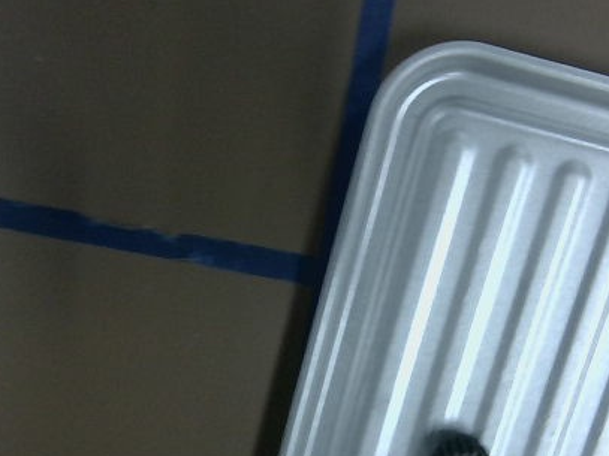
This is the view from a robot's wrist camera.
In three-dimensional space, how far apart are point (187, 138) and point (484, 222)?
about 10.0 cm
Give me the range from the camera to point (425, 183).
about 22.4 cm
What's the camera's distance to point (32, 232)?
about 24.1 cm
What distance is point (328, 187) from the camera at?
about 23.0 cm
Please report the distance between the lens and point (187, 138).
about 23.1 cm
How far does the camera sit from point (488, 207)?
about 22.4 cm
